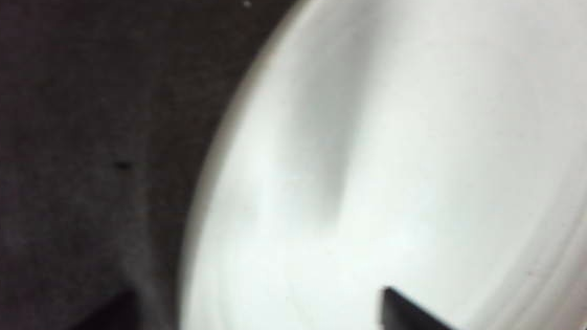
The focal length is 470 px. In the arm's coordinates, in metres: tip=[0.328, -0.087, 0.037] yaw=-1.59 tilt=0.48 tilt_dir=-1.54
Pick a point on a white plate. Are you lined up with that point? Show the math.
White plate: pixel (387, 146)
Going straight down, the gripper lands at: (246, 283)
Gap right in the picture: about 0.046 m
Gap up in the picture: about 0.034 m
Picture right, in the arm's axes = (cos(yaw), sin(yaw)) = (cos(-1.59), sin(-1.59)) = (-0.019, -1.000)
Picture up, in the arm's axes = (-sin(yaw), cos(yaw)) = (1.000, -0.019)
Move = gap right * picture right + gap up * picture up = 0.046 * (-0.019, -1.000) + 0.034 * (1.000, -0.019) = (0.033, -0.047) m
Goal = tip + move = (0.328, -0.087) + (0.033, -0.047) = (0.361, -0.134) m
Length of the move = sqrt(0.033^2 + (-0.047)^2) = 0.057 m
Lined up (within 0.02 m)? 0.057 >= 0.02, so no
